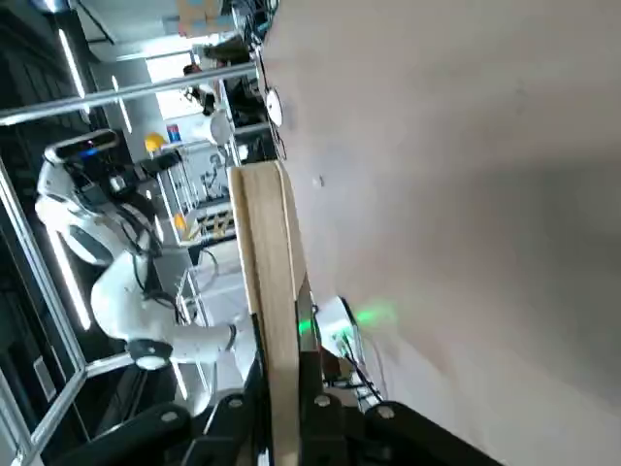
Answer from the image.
Operator: How far apart are pixel (368, 360) and pixel (284, 414) in real space, point to point? No need to be exact. Answer in a sentence.
Robot: The distance of pixel (368, 360) from pixel (284, 414) is about 113 centimeters.
Operator: Estimate the real-world distance between pixel (269, 275) and pixel (548, 112). No need to be exact. Answer in a sentence.
Robot: Taking depth into account, pixel (269, 275) and pixel (548, 112) are 33 centimeters apart.
Operator: If I'm looking through this camera, how far away is pixel (530, 349)? No need to be exact. Answer in a sentence.
Robot: The depth of pixel (530, 349) is 44 centimeters.
Operator: distance from camera to pixel (269, 275)? No need to be exact. Answer in a sentence.
Robot: Pixel (269, 275) appears at a camera distance of 14 centimeters.
